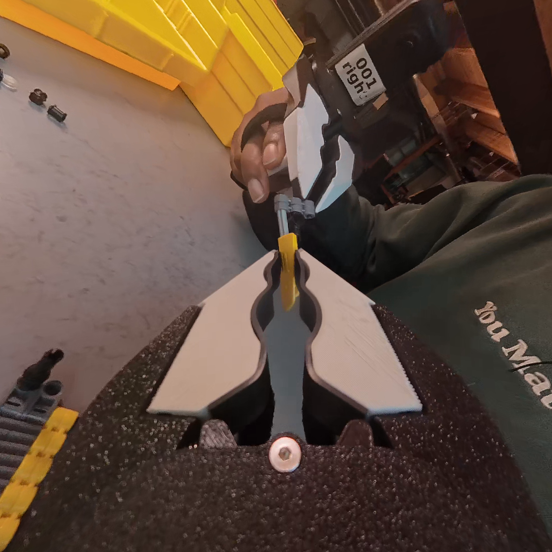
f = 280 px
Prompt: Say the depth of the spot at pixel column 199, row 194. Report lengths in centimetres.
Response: 28.0

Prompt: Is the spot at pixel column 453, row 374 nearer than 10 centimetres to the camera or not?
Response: Yes.

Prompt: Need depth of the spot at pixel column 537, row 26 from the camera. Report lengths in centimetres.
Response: 267.6

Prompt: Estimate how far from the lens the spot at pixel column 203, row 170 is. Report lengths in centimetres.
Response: 31.7

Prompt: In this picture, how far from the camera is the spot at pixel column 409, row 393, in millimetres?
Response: 65

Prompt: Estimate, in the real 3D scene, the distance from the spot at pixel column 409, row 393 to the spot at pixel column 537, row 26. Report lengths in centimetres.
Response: 451.6

